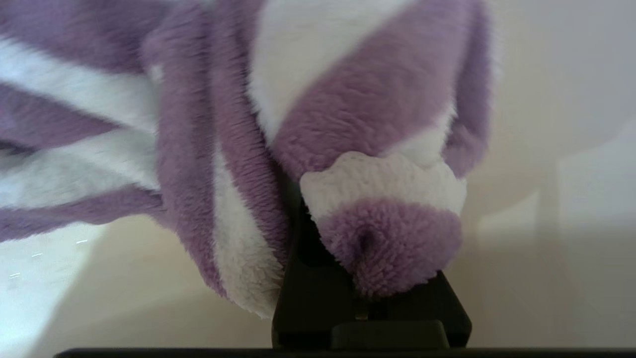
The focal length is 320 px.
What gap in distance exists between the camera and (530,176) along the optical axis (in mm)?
152

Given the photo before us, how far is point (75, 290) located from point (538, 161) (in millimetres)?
254

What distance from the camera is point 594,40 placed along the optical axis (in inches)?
5.16

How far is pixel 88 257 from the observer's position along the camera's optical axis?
17.8 cm

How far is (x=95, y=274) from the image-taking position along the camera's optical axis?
182 mm

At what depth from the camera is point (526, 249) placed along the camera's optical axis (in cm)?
15.6

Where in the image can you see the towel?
(357, 98)

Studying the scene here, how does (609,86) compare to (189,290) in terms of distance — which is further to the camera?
(189,290)

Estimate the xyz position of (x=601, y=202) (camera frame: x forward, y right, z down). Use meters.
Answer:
(0.149, 0.132, 0.009)

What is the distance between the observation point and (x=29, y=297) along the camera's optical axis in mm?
180

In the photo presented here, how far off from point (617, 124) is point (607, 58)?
0.030 metres

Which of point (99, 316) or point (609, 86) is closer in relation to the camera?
point (609, 86)

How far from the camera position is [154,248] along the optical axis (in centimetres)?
17.6

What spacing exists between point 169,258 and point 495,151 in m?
0.176

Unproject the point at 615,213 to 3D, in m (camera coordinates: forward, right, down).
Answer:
(0.149, 0.138, 0.014)

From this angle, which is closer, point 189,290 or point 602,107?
point 602,107

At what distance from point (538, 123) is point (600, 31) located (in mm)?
40

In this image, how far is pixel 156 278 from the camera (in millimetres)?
181
